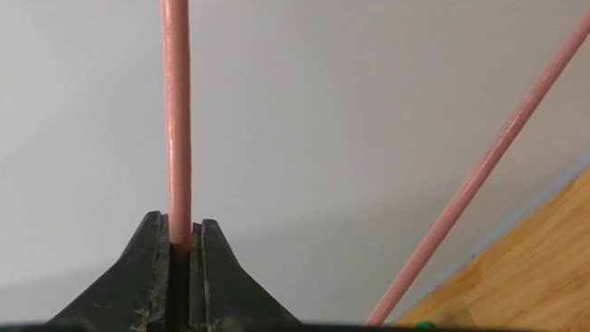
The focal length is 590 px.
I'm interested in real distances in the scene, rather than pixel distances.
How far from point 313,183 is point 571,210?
288 millimetres

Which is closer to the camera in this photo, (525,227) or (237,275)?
(237,275)

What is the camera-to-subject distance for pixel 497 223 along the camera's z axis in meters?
0.780

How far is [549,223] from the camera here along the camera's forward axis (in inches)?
28.85

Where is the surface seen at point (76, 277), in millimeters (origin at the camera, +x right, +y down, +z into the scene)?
(-282, 145, 722)

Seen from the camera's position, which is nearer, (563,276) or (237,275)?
(237,275)

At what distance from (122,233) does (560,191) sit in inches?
19.64

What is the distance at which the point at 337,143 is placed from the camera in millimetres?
599

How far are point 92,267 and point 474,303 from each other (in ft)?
1.649

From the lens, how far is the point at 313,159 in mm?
614

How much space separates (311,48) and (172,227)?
0.383 m

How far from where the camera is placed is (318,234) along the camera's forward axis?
0.735 metres

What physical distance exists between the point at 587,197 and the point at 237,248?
388 millimetres

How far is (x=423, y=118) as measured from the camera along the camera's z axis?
59.1 cm

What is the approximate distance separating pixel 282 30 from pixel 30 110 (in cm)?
23.0

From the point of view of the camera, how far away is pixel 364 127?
588 millimetres

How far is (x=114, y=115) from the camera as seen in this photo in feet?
1.682

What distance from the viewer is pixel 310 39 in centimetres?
48.6

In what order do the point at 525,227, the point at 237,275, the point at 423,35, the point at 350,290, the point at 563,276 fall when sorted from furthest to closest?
the point at 350,290, the point at 525,227, the point at 563,276, the point at 423,35, the point at 237,275

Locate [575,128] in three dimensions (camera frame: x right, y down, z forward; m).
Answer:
(0.276, -0.037, 0.647)

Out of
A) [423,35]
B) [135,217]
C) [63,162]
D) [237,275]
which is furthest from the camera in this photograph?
[135,217]

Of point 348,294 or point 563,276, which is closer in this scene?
point 563,276

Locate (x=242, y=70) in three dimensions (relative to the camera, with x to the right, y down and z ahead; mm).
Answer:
(-46, -81, 499)
